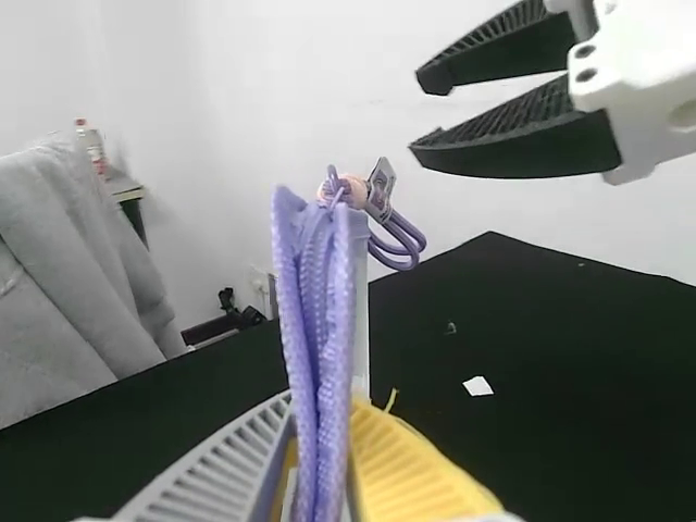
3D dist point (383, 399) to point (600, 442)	7.5 in
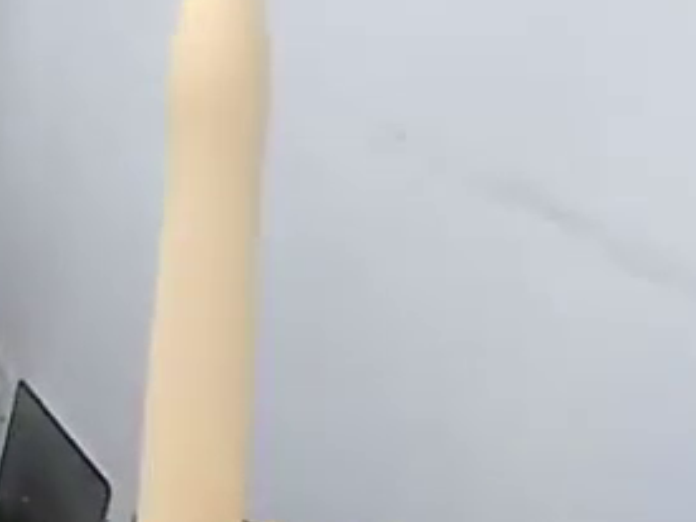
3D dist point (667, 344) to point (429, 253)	8.5 in
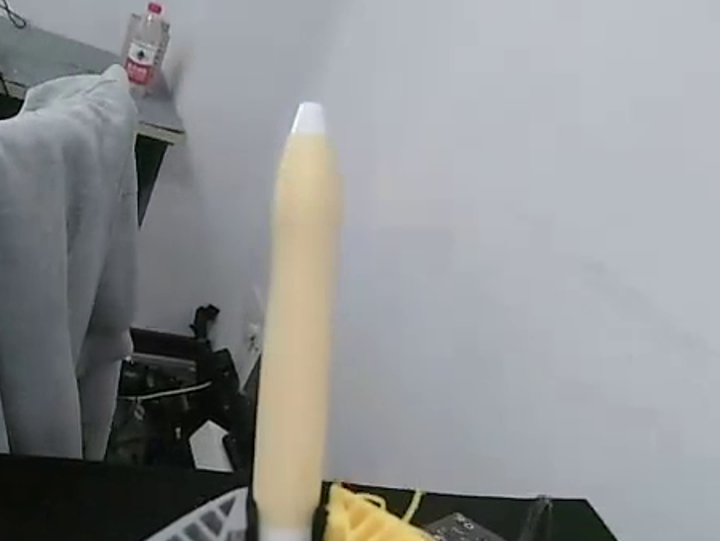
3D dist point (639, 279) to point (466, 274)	10.6 in
